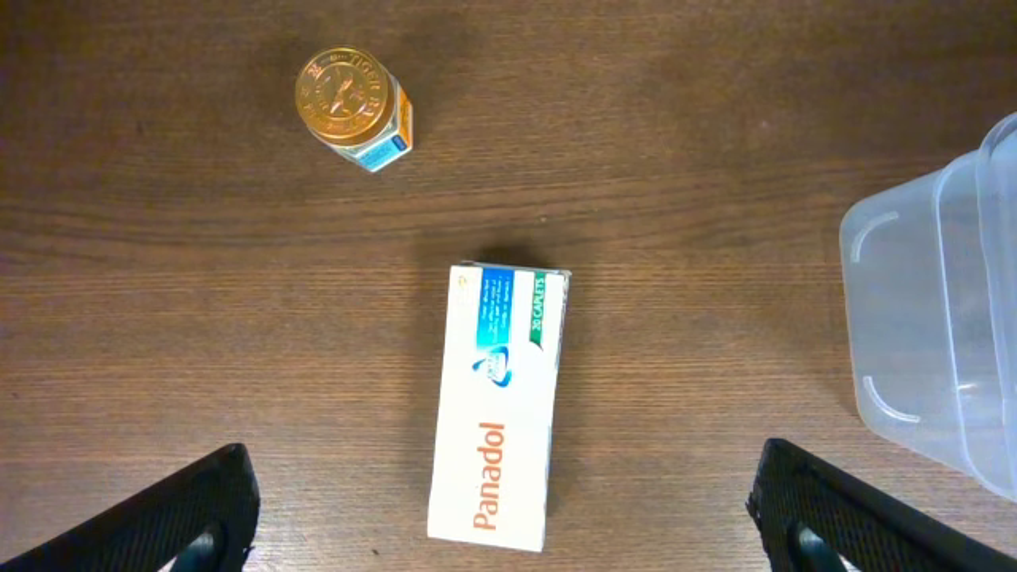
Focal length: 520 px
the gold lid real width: 0.04 m
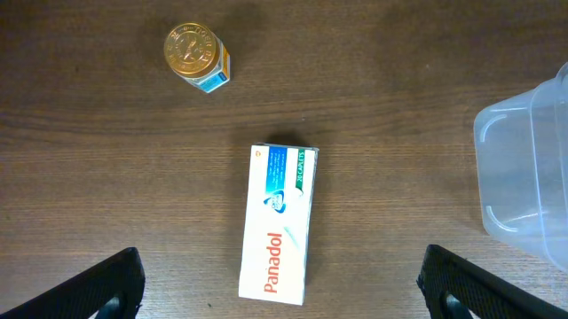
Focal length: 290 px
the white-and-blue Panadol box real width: 0.05 m
